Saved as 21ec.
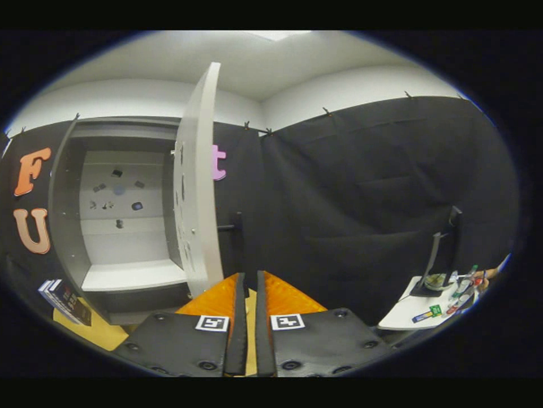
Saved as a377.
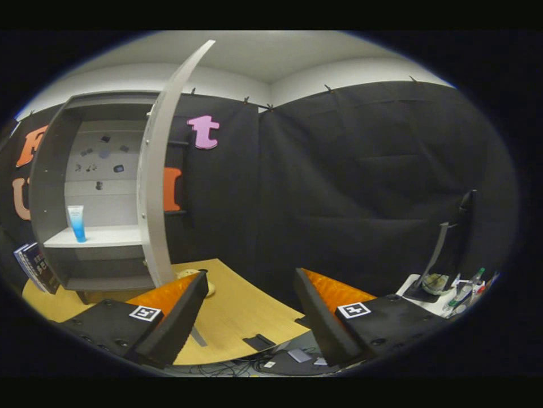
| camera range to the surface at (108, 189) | 556 mm |
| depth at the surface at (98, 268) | 500 mm |
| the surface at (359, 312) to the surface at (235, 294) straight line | 725 mm |
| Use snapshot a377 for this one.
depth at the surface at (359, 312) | 70 mm |
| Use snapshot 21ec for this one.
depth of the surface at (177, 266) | 642 mm |
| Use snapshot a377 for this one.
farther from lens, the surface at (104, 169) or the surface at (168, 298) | the surface at (104, 169) |
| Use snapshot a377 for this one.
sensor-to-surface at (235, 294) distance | 669 mm |
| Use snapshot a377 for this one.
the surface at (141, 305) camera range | 72 mm |
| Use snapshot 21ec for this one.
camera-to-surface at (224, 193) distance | 1161 mm |
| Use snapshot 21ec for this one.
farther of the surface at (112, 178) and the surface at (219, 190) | the surface at (219, 190) |
